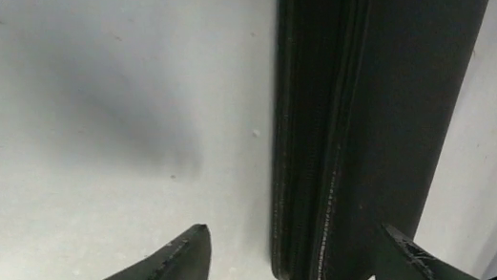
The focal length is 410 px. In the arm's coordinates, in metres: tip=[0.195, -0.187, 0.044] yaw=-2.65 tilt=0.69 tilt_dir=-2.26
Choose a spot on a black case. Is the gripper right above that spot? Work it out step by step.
Black case: pixel (352, 141)
Spot straight below the gripper: (236, 186)
Gap right in the picture ≈ 0.037 m
Gap up in the picture ≈ 0.021 m
Picture right, in the arm's axes = (cos(yaw), sin(yaw)) = (cos(-2.65), sin(-2.65)) = (-0.882, -0.472)
Picture up, in the arm's axes = (-sin(yaw), cos(yaw)) = (0.472, -0.882)
Move = gap right × picture right + gap up × picture up = 0.037 × (-0.882, -0.472) + 0.021 × (0.472, -0.882) = (-0.023, -0.036) m
New position = tip + move = (0.195, -0.187) + (-0.023, -0.036) = (0.172, -0.223) m
Distance to move = √((-0.023)² + (-0.036)²) = 0.043 m
Lined up (within 0.02 m)? 0.043 ≥ 0.02, so no
